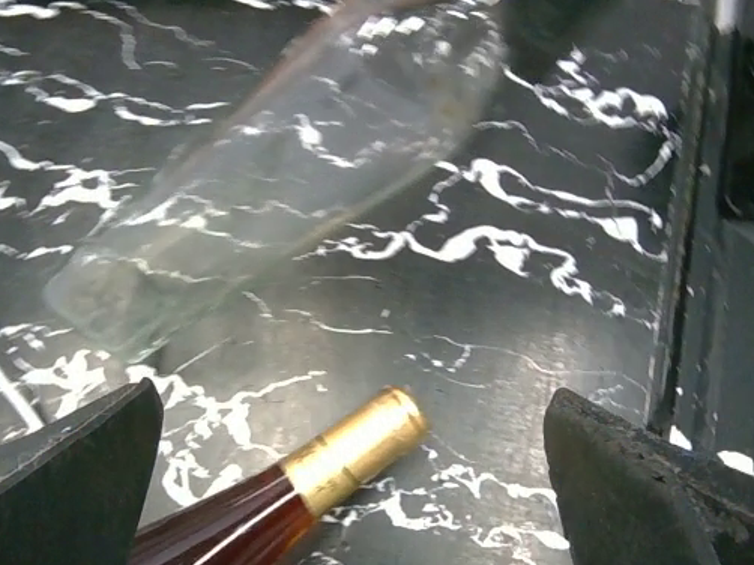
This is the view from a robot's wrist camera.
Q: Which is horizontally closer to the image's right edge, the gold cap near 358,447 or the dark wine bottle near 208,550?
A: the gold cap
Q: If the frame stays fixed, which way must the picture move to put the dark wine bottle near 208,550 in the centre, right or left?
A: right
